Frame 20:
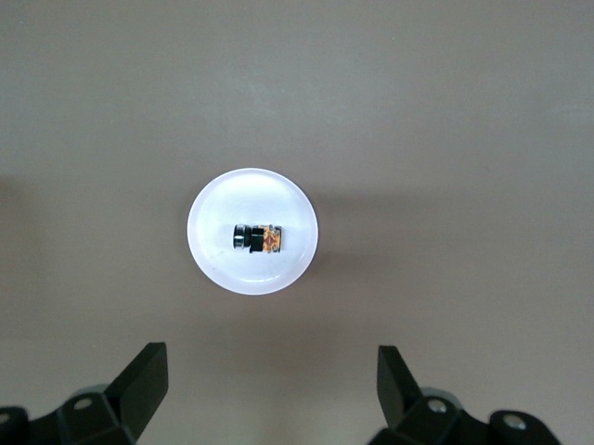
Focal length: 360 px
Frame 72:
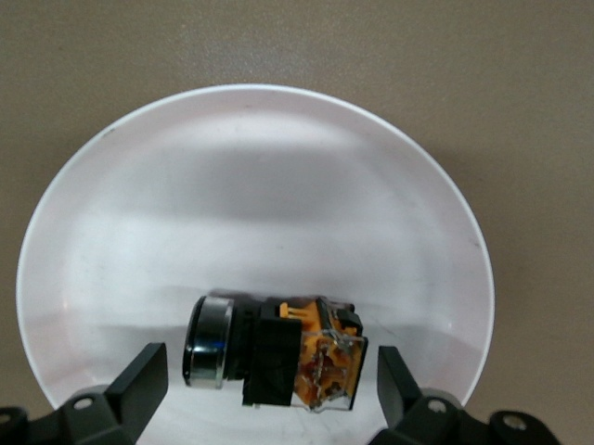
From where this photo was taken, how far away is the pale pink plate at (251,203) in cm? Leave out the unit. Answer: 14.5
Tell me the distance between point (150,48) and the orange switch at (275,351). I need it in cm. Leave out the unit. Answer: 12.1
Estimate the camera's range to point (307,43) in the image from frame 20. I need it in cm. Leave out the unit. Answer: 47.2
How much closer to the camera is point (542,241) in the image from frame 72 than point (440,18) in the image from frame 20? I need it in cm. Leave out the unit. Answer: 31.4
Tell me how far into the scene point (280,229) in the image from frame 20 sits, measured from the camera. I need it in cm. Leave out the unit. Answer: 51.3
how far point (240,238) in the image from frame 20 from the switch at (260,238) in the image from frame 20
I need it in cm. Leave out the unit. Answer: 2.9
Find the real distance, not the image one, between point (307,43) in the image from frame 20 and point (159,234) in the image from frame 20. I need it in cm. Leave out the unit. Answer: 33.9
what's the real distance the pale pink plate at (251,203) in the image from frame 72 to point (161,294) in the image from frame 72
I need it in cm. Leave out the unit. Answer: 5.7
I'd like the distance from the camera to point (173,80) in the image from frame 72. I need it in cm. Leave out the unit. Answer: 13.4
